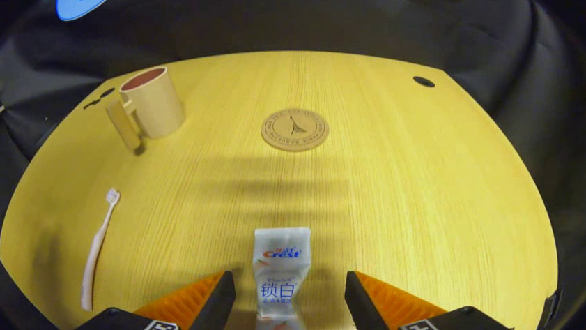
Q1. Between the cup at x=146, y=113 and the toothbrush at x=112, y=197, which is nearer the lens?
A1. the toothbrush

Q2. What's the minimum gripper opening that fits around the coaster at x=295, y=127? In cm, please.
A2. approximately 9.0 cm

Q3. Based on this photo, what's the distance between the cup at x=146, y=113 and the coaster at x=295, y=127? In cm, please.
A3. approximately 21.7 cm

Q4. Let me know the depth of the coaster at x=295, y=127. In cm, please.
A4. approximately 29.6 cm

